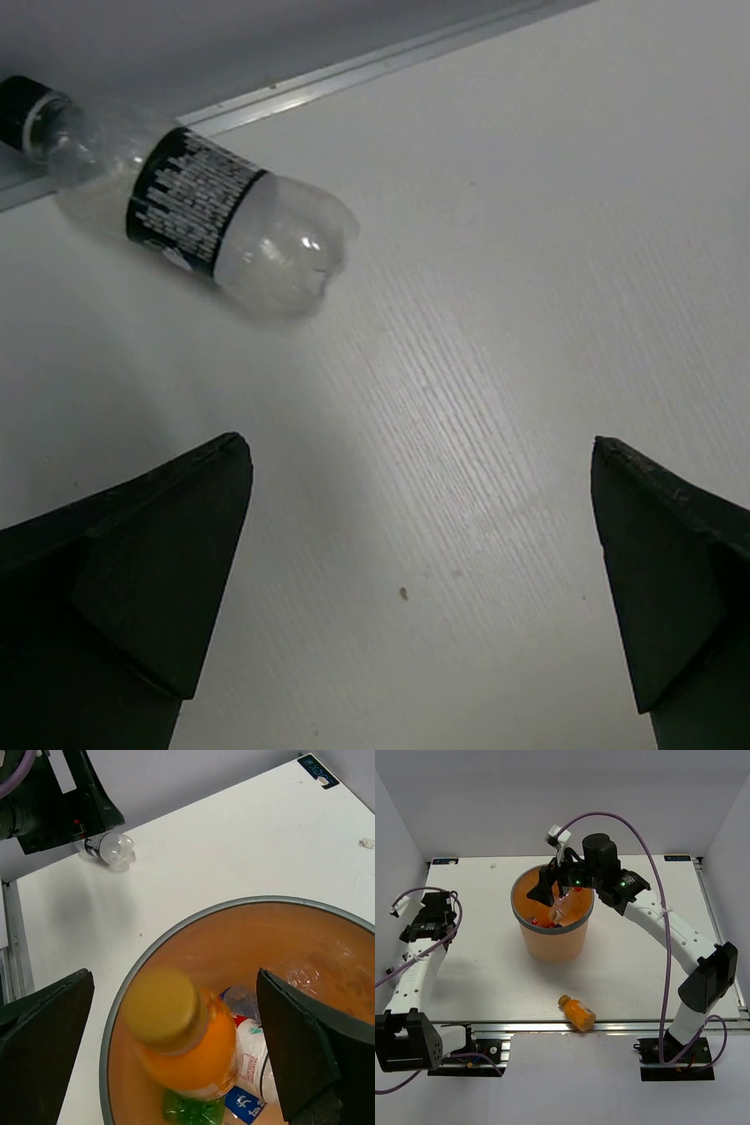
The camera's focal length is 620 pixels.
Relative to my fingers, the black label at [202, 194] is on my left.
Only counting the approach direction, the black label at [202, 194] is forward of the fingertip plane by 131 mm.
